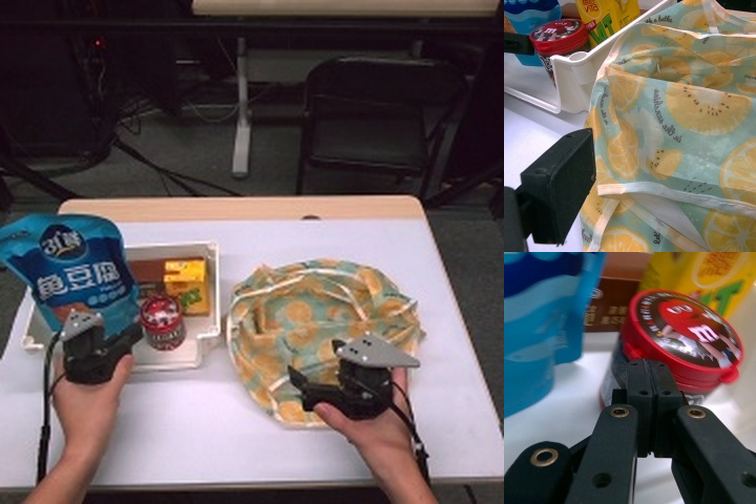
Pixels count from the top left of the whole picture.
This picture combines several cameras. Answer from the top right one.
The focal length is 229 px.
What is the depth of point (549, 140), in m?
0.25
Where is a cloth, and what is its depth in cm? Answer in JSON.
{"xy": [712, 105], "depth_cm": 13.2}
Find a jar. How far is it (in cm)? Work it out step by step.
Location: (561, 35)
Opposite edges: (539, 58), (587, 34)
Size in pixels = √((587 − 539)² + (58 − 34)²) = 54 px
Actual size ≈ 6.2 cm
Distance from the camera = focal length × actual size ÷ size in pixels = 229 × 6.2 ÷ 54 = 26.3 cm
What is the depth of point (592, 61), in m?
0.21
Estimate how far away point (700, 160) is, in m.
0.13
